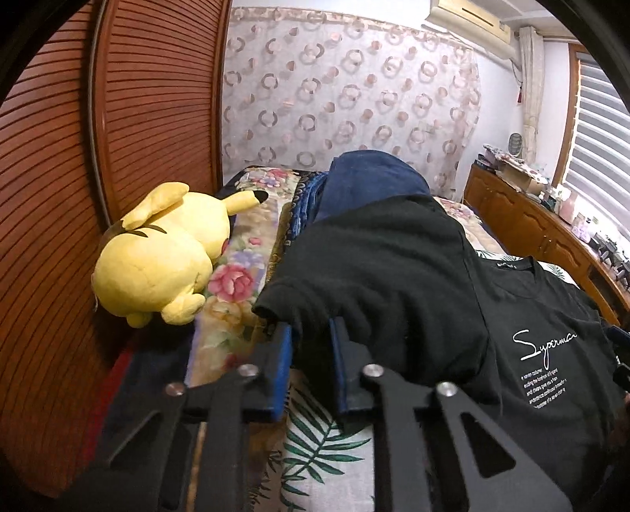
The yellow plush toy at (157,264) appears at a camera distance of 34.9 cm.
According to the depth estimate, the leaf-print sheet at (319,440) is 13.5 cm from the camera.
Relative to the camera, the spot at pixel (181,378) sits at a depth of 35.5 cm.
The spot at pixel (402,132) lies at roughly 172.9 cm from the camera.
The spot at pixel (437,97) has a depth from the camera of 148.6 cm.
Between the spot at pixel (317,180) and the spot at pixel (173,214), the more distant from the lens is the spot at pixel (173,214).
